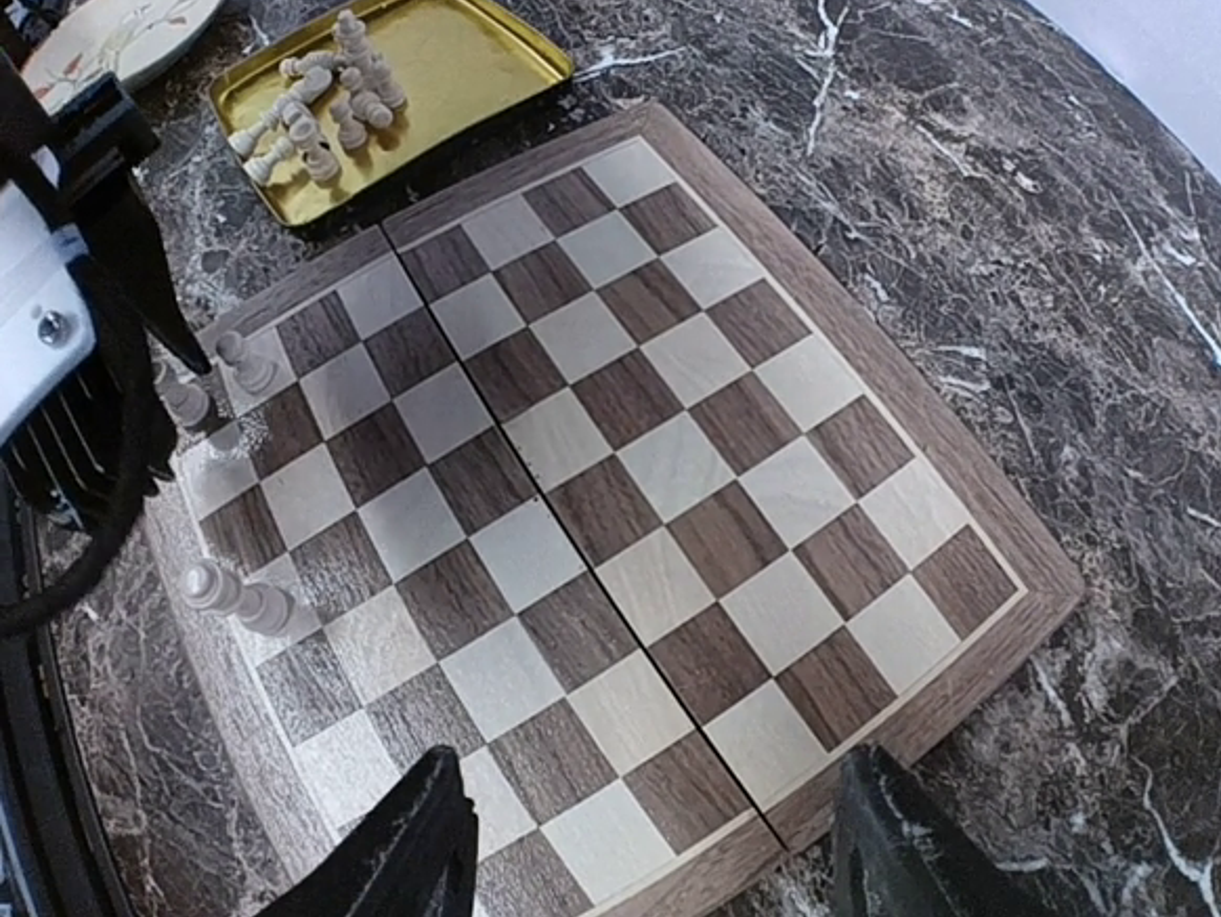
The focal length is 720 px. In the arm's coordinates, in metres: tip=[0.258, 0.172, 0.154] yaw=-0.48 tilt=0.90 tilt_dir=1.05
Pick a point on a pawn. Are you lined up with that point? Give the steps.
Pawn: pixel (254, 374)
Where the gripper would land if it went straight down: (638, 763)
Error right in the picture ≈ -0.149 m
Error up in the picture ≈ 0.130 m
Picture right, in the arm's axes = (cos(yaw), sin(yaw)) = (cos(-0.48), sin(-0.48)) = (0.887, -0.462)
Picture up, in the arm's axes = (-sin(yaw), cos(yaw)) = (0.462, 0.887)
Move = error right × picture right + error up × picture up = -0.149 × (0.887, -0.462) + 0.130 × (0.462, 0.887) = (-0.072, 0.184) m
New position = tip + move = (0.258, 0.172) + (-0.072, 0.184) = (0.186, 0.356) m
Length of the move = √((-0.072)² + 0.184²) = 0.198 m
Lined up (within 0.02 m)? 0.198 ≥ 0.02, so no
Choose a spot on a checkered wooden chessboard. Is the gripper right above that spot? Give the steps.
Checkered wooden chessboard: pixel (603, 523)
Where the gripper would land if it went straight down: (638, 763)
Error right in the picture ≈ -0.011 m
Error up in the picture ≈ 0.078 m
Picture right, in the arm's axes = (cos(yaw), sin(yaw)) = (cos(-0.48), sin(-0.48)) = (0.887, -0.462)
Picture up, in the arm's axes = (-sin(yaw), cos(yaw)) = (0.462, 0.887)
Move = error right × picture right + error up × picture up = -0.011 × (0.887, -0.462) + 0.078 × (0.462, 0.887) = (0.026, 0.074) m
New position = tip + move = (0.258, 0.172) + (0.026, 0.074) = (0.284, 0.246) m
Length of the move = √(0.026² + 0.074²) = 0.078 m
Lined up (within 0.02 m)? 0.078 ≥ 0.02, so no
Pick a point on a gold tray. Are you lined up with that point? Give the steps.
Gold tray: pixel (464, 55)
Where the gripper would land if it went straight down: (638, 763)
Error right in the picture ≈ -0.103 m
Error up in the picture ≈ 0.358 m
Picture right, in the arm's axes = (cos(yaw), sin(yaw)) = (cos(-0.48), sin(-0.48)) = (0.887, -0.462)
Picture up, in the arm's axes = (-sin(yaw), cos(yaw)) = (0.462, 0.887)
Move = error right × picture right + error up × picture up = -0.103 × (0.887, -0.462) + 0.358 × (0.462, 0.887) = (0.074, 0.365) m
New position = tip + move = (0.258, 0.172) + (0.074, 0.365) = (0.332, 0.537) m
Length of the move = √(0.074² + 0.365²) = 0.372 m
Lined up (within 0.02 m)? 0.372 ≥ 0.02, so no
